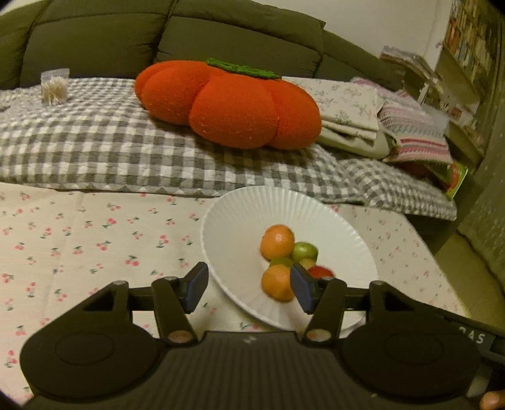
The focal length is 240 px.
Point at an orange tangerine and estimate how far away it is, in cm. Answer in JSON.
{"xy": [277, 241], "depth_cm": 25.2}
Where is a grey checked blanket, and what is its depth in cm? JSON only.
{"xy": [100, 141], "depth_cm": 27.2}
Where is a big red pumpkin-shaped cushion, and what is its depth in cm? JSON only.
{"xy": [234, 110], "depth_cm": 29.2}
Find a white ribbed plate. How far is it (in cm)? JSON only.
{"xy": [235, 224], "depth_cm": 27.0}
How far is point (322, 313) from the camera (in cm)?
7.3
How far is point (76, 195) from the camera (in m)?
0.25
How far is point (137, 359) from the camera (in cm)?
4.7
